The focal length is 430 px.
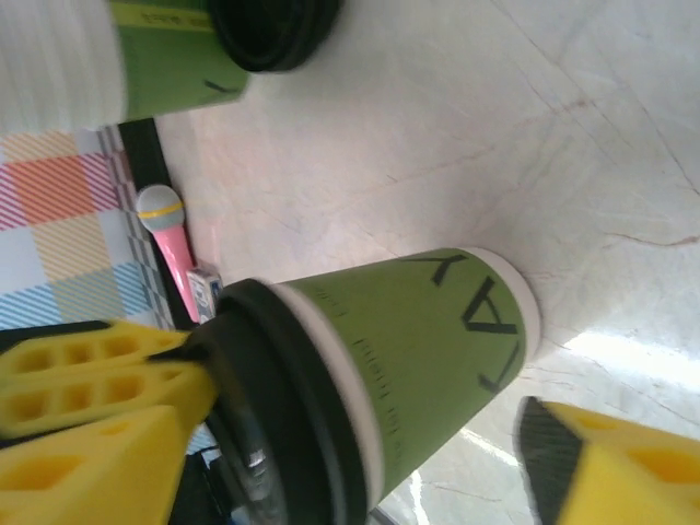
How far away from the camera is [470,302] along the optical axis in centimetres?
15.2

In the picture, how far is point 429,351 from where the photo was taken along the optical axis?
13.2 centimetres

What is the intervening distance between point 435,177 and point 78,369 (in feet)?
0.52

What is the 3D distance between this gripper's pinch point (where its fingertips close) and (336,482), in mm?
23

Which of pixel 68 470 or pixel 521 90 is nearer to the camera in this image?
pixel 68 470

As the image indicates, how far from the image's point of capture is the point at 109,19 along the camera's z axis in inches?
8.49

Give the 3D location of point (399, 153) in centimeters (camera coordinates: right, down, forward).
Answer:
(2.7, -5.5, 21.4)

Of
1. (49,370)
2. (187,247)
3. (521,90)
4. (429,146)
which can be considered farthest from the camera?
(187,247)

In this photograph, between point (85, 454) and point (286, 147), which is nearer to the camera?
point (85, 454)

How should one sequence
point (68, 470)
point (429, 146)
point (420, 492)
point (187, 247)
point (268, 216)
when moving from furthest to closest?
1. point (187, 247)
2. point (268, 216)
3. point (420, 492)
4. point (429, 146)
5. point (68, 470)

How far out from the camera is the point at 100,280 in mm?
671

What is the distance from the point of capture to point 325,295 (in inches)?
5.12

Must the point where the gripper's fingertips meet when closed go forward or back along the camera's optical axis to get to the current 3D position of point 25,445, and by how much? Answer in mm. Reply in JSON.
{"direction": "back", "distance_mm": 22}

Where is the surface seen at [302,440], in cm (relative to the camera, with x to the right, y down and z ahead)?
(-1.0, 4.4, 10.6)

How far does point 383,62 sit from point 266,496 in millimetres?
187

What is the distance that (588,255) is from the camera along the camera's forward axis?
15.3cm

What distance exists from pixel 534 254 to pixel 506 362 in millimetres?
45

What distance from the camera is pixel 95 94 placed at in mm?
226

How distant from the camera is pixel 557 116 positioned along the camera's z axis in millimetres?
148

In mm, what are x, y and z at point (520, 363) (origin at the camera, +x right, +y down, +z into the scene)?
(69, 39, 168)

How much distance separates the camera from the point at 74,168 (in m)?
0.63

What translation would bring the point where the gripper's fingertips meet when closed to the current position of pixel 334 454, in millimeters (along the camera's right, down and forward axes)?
(-4, 11, 12)

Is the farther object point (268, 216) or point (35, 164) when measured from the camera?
point (35, 164)

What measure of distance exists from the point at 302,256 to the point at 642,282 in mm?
224

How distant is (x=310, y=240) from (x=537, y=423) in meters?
0.24

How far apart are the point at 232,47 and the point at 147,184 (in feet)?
1.12

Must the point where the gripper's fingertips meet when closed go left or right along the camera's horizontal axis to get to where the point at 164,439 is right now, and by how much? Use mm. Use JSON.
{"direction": "left", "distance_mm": 38}
